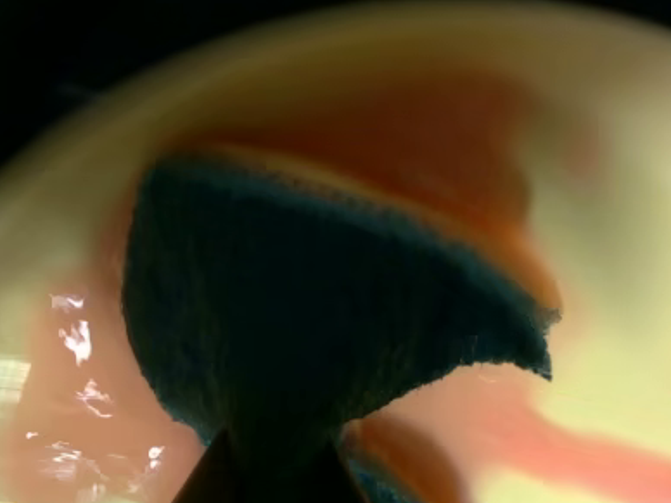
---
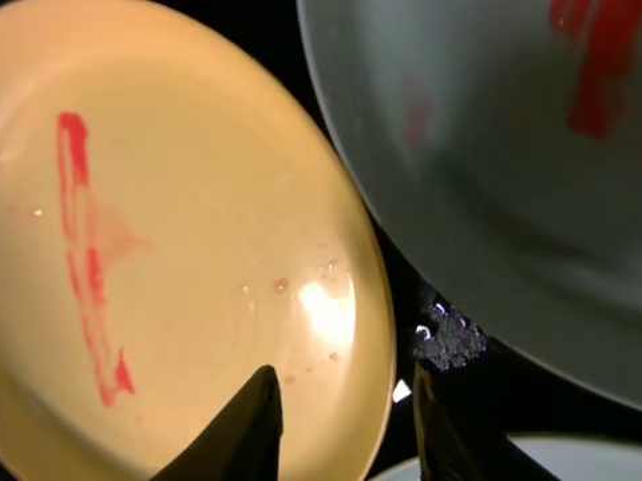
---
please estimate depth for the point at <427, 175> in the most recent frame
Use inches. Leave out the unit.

4

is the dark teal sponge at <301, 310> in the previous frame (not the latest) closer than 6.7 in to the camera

yes

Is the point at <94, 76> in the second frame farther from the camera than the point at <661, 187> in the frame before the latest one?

yes

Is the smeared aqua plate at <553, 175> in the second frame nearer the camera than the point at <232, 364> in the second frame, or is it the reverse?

smeared aqua plate at <553, 175> in the second frame

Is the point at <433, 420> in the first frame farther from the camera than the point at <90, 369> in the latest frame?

no

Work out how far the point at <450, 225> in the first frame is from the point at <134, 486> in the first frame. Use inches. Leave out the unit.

3

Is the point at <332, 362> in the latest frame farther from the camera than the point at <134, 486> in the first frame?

yes

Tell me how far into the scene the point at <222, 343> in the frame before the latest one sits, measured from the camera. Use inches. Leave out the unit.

3

